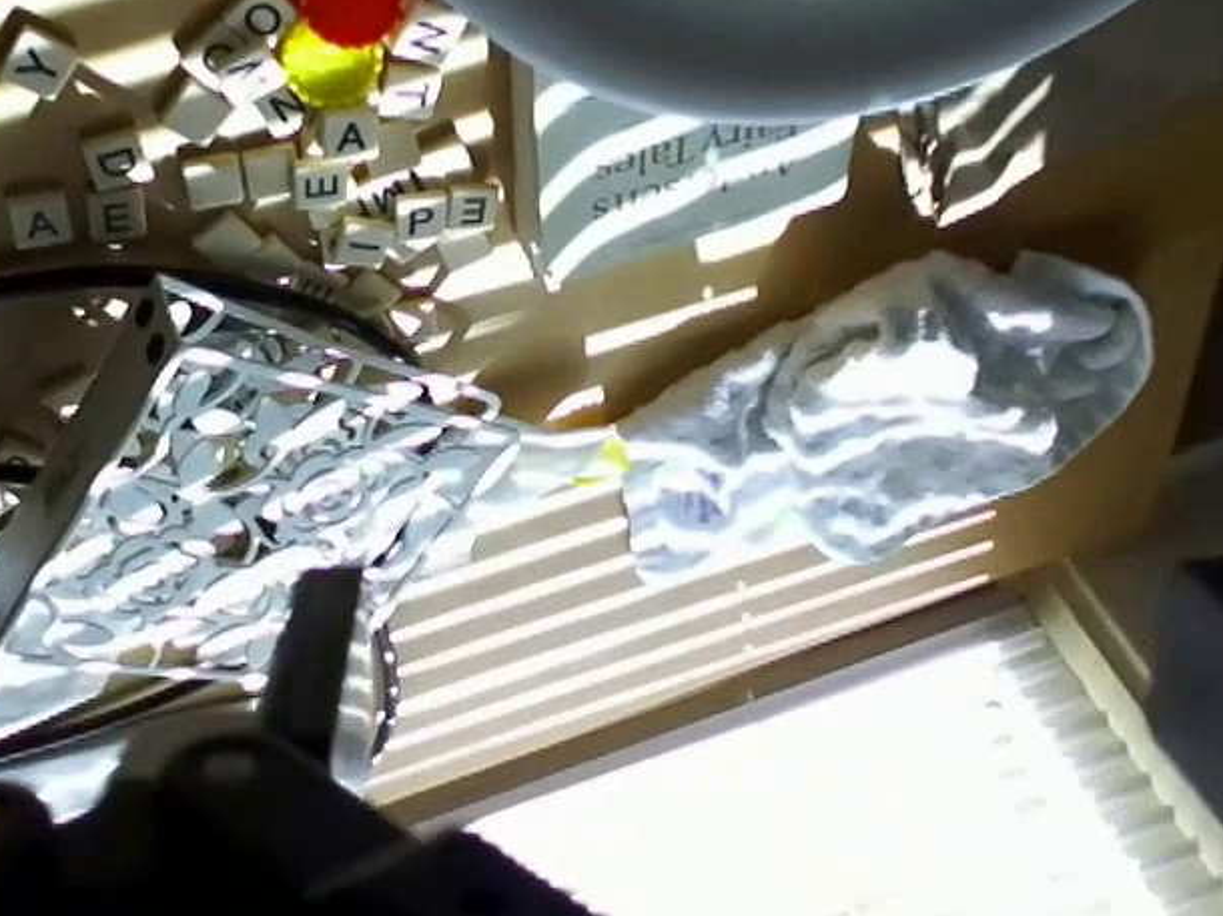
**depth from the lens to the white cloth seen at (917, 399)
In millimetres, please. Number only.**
640

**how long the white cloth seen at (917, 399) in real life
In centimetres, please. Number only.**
26

